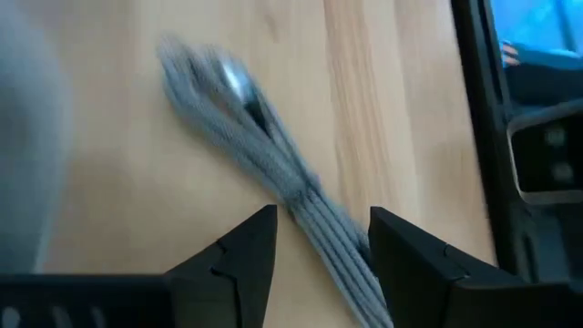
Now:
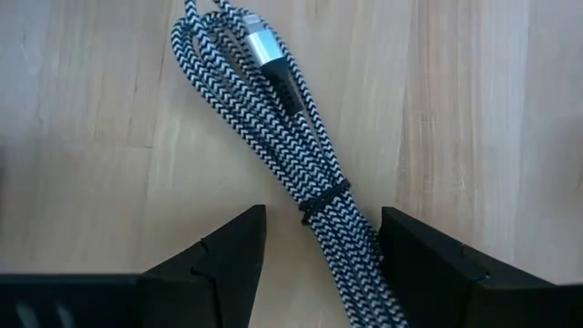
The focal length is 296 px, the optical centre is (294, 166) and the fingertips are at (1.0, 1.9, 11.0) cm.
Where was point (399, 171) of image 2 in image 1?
[340, 182]
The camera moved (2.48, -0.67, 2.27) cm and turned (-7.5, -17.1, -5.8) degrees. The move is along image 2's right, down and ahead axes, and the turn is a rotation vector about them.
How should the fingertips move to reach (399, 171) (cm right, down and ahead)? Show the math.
Match in image 1: (340, 182)
Lens distortion: small
With the camera's turn undone = (340, 182) rotated by (7.5, 17.1, 5.8) degrees = (438, 152)
Parallax in x = 438 - 399 = 39 px
Pixels from centre = 438 - 294 = 144 px
Depth = (focal length * move right - pixels from centre * move ahead) / parallax = (296 * 2.48 - 144 * 2.27) / 39 = (734.08 - 326.88) / 39 = 407.2 / 39 = 10.4 cm
Right of the camera = (x - centre x) * depth / focal length = (399 - 294) * 10.4 / 296 = 3.7 cm
Down from the camera = (y - centre y) * depth / focal length = (171 - 166) * 10.4 / 296 = 0.2 cm
From the fingertips = (right, down, depth) - fingertips = (3.7, 0.2, 10.4) - (1.0, 1.9, 11.0) = (2.7, -1.7, -0.6) cm
Between the fingers? no
